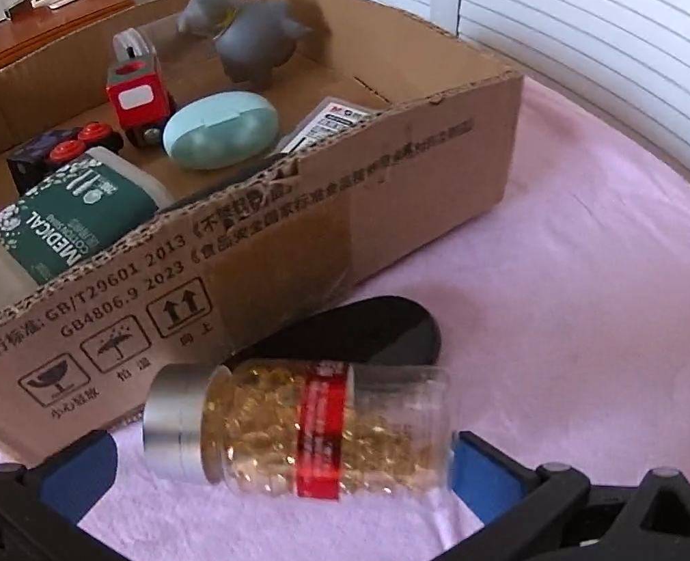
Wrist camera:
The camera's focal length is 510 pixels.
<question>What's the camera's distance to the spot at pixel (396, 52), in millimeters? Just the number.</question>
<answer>250</answer>
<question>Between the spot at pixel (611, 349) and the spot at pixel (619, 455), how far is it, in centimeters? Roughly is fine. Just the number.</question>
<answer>5</answer>
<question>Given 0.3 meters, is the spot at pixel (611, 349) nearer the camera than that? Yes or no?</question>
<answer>yes</answer>
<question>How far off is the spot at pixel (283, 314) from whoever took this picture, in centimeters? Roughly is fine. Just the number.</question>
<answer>19</answer>
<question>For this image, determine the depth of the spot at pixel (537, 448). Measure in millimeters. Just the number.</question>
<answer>169</answer>
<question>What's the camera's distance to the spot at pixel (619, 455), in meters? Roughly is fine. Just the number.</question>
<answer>0.16</answer>
